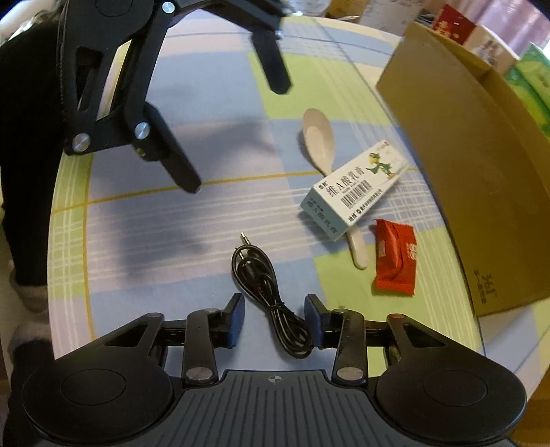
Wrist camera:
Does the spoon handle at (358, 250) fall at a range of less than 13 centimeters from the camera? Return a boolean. False
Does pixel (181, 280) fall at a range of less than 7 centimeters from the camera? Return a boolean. False
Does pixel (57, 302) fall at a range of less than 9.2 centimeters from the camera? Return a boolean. False
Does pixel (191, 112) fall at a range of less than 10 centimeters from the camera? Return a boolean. False
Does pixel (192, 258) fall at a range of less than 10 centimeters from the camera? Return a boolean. False
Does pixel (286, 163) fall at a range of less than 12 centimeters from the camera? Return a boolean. False
